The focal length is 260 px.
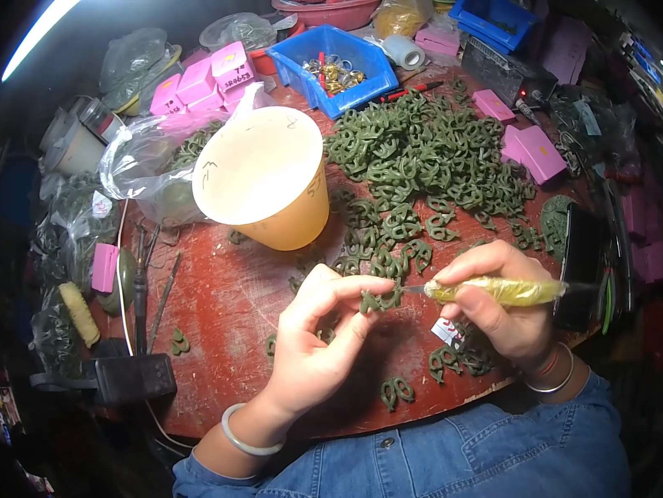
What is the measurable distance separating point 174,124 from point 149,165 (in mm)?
66

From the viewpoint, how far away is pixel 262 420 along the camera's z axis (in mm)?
178

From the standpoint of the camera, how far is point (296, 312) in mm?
180

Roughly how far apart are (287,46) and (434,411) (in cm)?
55.4

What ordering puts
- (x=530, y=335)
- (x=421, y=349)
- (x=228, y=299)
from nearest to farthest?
(x=530, y=335) < (x=421, y=349) < (x=228, y=299)

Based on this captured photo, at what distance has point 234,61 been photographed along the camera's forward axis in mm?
234

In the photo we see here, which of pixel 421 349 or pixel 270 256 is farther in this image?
pixel 270 256

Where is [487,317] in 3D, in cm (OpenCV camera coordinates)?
(9.5, 4.1, 13.1)

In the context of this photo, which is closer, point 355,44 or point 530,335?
point 530,335

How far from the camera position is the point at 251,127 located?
22.5cm

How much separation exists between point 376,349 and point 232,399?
0.187m

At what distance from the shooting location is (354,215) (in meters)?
0.286

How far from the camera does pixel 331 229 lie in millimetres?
291

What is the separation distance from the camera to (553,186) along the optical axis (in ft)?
0.904

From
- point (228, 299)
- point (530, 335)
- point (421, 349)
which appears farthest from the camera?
point (228, 299)

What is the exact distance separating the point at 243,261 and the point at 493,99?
0.449 m

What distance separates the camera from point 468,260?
0.143 m

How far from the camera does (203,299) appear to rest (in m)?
0.293

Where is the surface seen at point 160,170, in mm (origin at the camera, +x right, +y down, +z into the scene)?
(-274, -127, 326)

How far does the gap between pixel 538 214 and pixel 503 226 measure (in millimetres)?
71

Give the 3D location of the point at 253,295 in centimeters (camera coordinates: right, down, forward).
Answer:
(-9.1, 5.3, 28.7)

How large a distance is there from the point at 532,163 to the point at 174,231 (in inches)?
20.19
